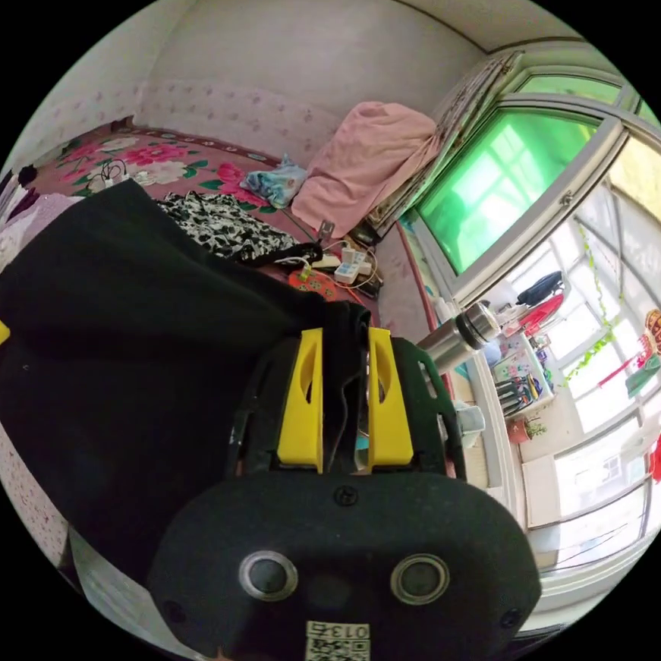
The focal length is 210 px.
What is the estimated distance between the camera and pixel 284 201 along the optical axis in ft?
3.724

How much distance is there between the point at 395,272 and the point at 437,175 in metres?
0.903

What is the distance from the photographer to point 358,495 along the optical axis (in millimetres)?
44

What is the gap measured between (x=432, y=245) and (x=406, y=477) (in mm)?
1177

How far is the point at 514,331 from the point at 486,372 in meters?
1.820

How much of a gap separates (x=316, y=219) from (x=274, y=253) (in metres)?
0.552

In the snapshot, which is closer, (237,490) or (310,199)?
(237,490)

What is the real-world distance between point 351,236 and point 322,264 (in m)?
0.463

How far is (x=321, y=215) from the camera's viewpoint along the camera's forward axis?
116.9 centimetres

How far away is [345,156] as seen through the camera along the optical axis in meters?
0.991

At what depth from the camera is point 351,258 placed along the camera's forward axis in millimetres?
995

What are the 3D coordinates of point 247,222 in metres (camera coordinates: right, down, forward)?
(-0.389, -0.493, 0.865)

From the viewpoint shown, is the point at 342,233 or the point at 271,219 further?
the point at 342,233

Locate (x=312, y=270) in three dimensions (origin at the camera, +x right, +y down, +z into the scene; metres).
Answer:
(-0.078, -0.252, 0.868)

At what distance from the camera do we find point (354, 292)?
95.1 cm

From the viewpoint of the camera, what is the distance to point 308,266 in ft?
2.738

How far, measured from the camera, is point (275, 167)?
4.873 feet

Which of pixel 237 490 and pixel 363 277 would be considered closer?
pixel 237 490

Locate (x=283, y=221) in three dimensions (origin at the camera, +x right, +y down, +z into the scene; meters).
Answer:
(-0.260, -0.586, 1.049)

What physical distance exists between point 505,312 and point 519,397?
92.5 cm

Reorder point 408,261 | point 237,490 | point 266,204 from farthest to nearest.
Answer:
point 266,204 > point 408,261 > point 237,490

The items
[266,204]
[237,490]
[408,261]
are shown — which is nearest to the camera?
[237,490]

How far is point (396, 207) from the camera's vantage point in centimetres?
114.6
